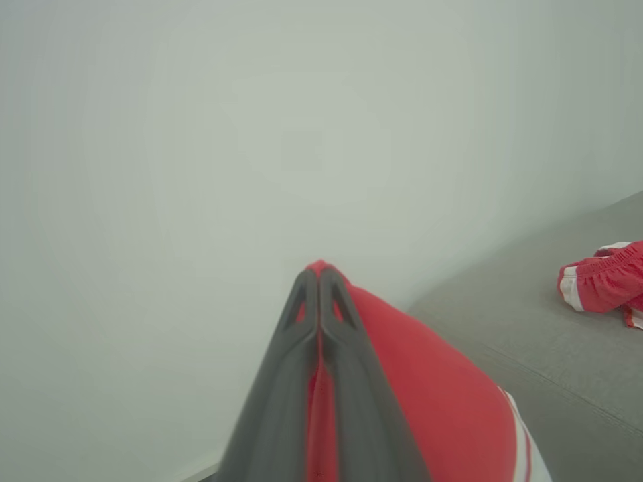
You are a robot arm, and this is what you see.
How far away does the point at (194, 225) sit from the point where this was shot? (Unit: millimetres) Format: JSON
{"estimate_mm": 531}
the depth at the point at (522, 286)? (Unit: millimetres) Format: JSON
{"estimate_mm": 549}
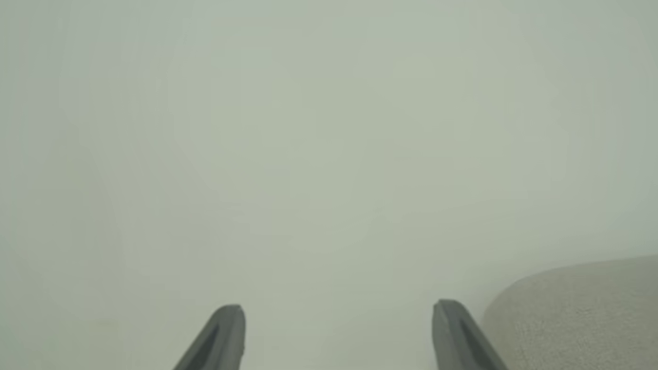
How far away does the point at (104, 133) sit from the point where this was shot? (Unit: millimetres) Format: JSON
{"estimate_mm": 646}
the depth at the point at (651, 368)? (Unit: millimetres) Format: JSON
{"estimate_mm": 292}
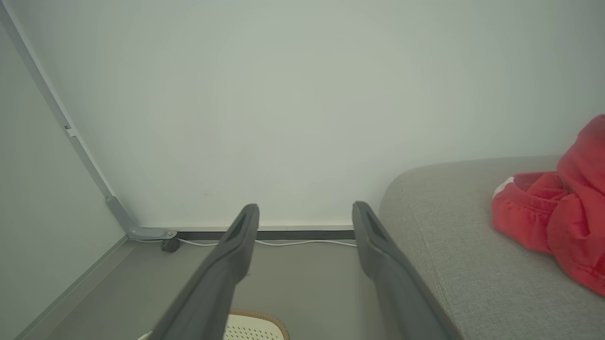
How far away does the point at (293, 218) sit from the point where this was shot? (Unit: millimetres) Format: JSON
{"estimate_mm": 849}
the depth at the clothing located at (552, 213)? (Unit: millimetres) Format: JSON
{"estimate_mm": 229}
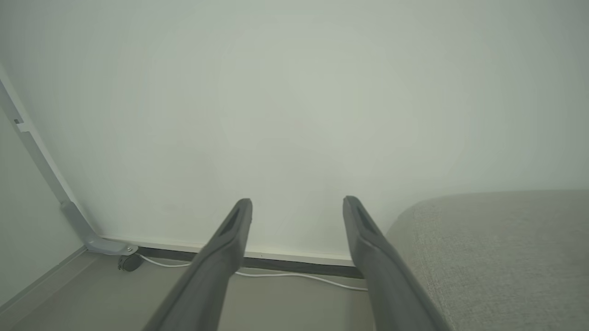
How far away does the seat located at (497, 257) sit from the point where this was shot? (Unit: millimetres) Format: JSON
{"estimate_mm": 202}
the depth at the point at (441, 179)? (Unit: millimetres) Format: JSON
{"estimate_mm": 459}
